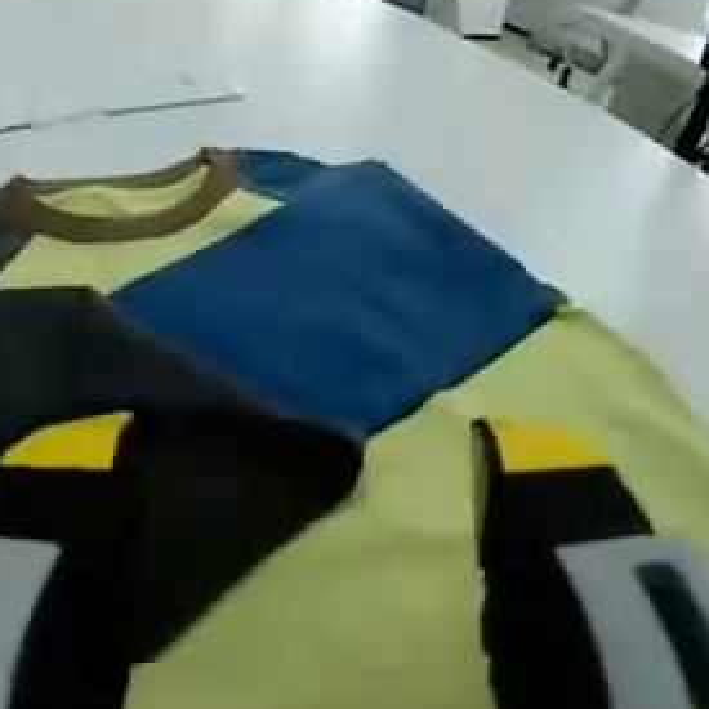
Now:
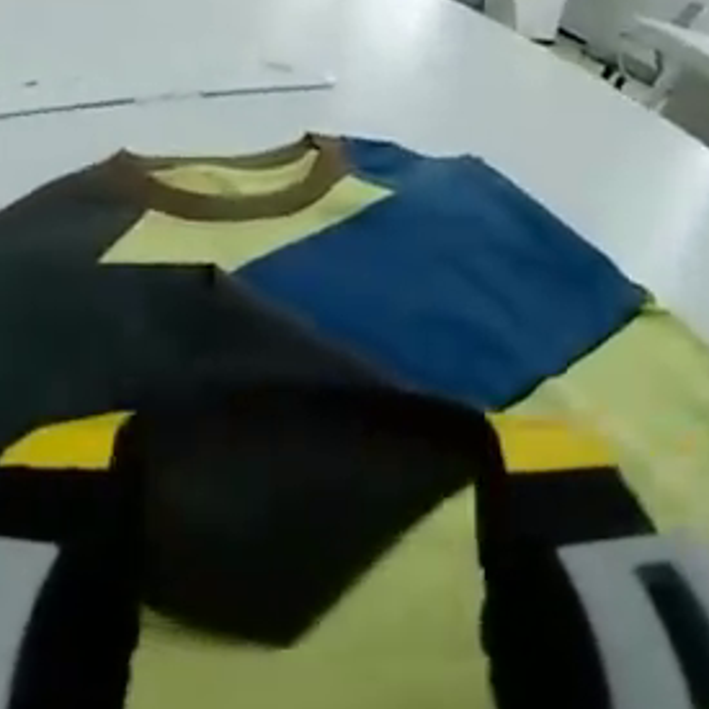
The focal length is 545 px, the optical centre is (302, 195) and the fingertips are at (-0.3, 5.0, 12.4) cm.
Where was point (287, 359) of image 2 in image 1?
[156, 381]
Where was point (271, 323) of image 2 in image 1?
[144, 345]
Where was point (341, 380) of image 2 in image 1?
[209, 400]
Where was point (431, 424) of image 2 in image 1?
[299, 444]
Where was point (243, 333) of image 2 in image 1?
[116, 356]
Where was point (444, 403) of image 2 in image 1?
[315, 422]
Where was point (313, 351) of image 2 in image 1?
[183, 372]
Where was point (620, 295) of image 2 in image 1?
[531, 297]
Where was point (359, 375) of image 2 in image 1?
[226, 395]
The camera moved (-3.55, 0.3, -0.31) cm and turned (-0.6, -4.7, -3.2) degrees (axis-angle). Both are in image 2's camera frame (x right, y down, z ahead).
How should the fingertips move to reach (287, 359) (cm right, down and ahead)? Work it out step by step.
Same point in image 1: (156, 381)
Lens distortion: too large to triangulate
Depth: about 18.9 cm
Right of the camera: about -0.5 cm
Down from the camera: about 5.9 cm
From the fingertips = (right, down, depth) - fingertips = (-0.5, 5.9, 18.9) - (-0.3, 5.0, 12.4) = (-0.2, 0.9, 6.5) cm
If I closed now, would that point be between the fingertips? no
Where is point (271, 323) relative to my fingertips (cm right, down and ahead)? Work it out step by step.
Same point in image 1: (144, 345)
Lens distortion: too large to triangulate
Depth: about 20.5 cm
Right of the camera = (x - centre x) * depth / focal length = (271 - 302) * 20.5 / 545 = -1.2 cm
Down from the camera = (y - centre y) * depth / focal length = (323 - 195) * 20.5 / 545 = 4.8 cm
From the fingertips = (right, down, depth) - fingertips = (-1.2, 4.8, 20.5) - (-0.3, 5.0, 12.4) = (-0.9, -0.2, 8.1) cm
If I closed now, would that point be between the fingertips? no
